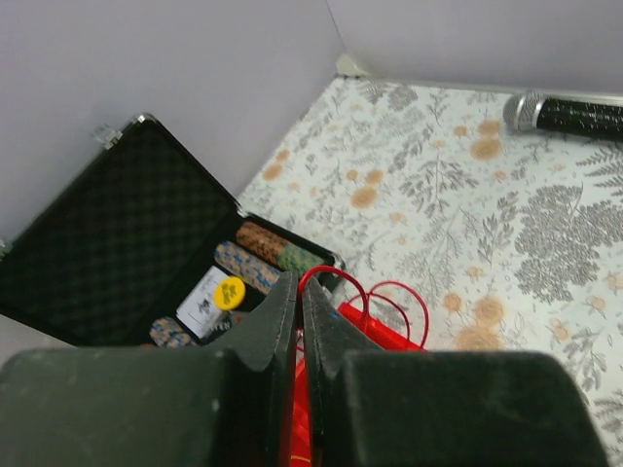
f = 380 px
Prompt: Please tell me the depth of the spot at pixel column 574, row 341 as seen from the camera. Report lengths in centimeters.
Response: About 36.4 centimeters from the camera.

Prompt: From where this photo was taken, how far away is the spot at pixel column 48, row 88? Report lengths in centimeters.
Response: Estimated at 44.5 centimeters.

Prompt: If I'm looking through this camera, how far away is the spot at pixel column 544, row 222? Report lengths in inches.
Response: 17.3 inches from the camera.

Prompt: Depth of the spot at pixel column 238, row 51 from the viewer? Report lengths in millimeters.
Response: The camera is 615 millimeters from the spot at pixel column 238, row 51.

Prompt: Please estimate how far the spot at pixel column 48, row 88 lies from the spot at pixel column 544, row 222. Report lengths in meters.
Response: It comes to 0.603 meters.

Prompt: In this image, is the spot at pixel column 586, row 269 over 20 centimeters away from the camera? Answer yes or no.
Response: yes

